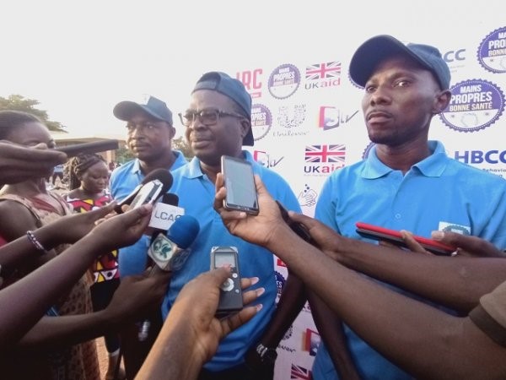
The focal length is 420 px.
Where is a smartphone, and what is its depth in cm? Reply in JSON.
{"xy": [399, 240], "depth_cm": 71.2}
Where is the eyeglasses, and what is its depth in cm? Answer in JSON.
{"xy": [205, 116], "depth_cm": 102.1}
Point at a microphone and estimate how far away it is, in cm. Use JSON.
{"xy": [171, 252], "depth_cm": 74.0}
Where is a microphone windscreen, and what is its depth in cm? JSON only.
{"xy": [184, 231], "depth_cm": 76.7}
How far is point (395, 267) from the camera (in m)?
0.681
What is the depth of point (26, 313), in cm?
54.7
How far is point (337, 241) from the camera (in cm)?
74.2
